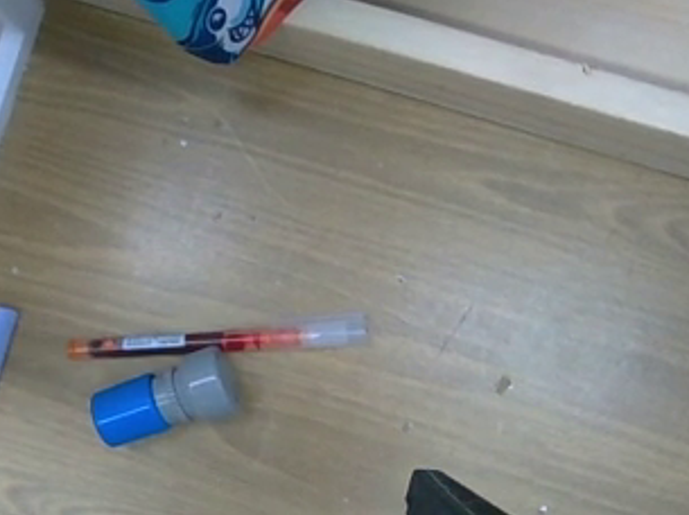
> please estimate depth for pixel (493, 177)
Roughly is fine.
approx. 424 mm
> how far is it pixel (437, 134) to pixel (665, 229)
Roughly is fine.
approx. 109 mm
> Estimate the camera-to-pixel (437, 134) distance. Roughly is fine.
approx. 426 mm
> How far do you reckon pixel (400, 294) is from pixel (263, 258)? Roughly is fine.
approx. 66 mm
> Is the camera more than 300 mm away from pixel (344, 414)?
yes
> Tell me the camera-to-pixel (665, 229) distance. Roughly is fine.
approx. 420 mm
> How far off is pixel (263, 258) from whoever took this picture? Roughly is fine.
approx. 422 mm
